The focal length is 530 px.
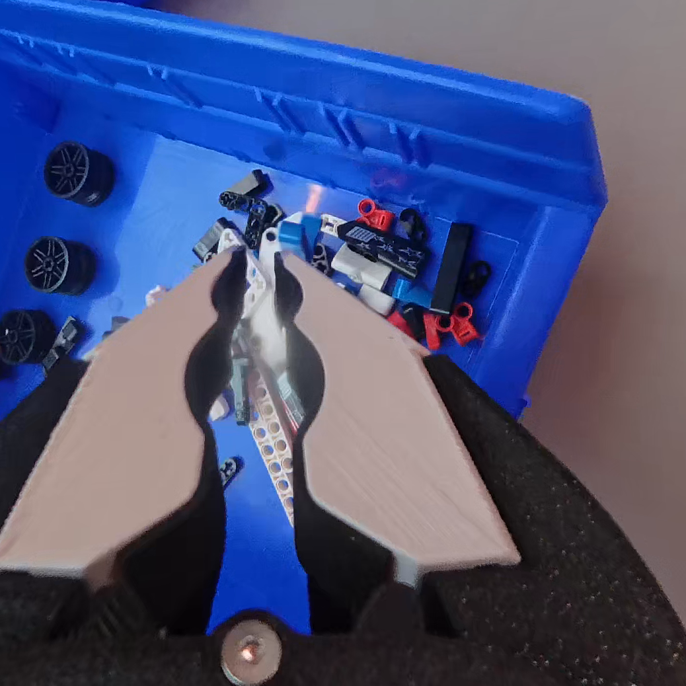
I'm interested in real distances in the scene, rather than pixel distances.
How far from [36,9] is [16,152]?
131 millimetres

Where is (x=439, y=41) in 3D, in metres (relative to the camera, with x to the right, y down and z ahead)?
(0.039, -0.131, 0.228)

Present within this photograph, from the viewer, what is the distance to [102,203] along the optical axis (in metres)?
0.271

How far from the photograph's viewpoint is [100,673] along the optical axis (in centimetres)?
4.9

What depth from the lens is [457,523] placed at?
0.238ft

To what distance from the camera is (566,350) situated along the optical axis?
0.709ft

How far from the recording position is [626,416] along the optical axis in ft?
0.692

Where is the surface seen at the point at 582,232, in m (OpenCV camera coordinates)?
(0.068, -0.034, 0.166)

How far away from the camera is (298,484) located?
7.8 cm

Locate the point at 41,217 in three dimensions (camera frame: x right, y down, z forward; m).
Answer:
(-0.176, -0.073, 0.283)

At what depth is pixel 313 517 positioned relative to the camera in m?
0.074

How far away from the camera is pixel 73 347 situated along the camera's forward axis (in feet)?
0.895

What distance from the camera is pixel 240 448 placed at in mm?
249
